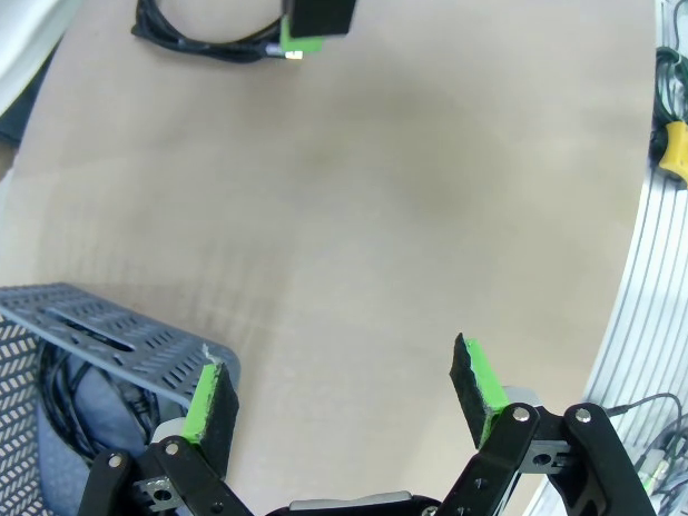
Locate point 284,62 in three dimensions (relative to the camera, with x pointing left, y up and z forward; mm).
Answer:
(49, 161, 304)

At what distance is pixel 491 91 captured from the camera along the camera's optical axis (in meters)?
0.31

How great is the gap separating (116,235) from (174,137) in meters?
0.10

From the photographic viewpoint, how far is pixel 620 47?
309mm

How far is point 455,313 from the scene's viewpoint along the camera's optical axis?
12.51 inches

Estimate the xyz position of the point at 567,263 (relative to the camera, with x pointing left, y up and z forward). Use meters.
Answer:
(-0.196, -0.004, 0.319)

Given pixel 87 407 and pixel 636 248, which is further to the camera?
pixel 636 248

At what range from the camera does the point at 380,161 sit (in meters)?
0.31

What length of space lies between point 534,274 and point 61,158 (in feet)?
1.44

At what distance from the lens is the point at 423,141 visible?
12.21 inches

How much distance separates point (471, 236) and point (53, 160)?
1.253ft

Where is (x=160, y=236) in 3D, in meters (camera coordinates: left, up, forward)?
(0.150, 0.018, 0.309)

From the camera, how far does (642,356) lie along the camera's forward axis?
475 mm

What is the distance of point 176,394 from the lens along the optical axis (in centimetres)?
19.1

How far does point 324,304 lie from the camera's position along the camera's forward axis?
315 millimetres

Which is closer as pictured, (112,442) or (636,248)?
(112,442)

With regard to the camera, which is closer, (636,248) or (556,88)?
(556,88)

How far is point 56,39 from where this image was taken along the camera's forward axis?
290 mm

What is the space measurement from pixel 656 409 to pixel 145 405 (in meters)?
0.71

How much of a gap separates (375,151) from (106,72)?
0.850 ft

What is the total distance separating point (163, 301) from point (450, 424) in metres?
0.27
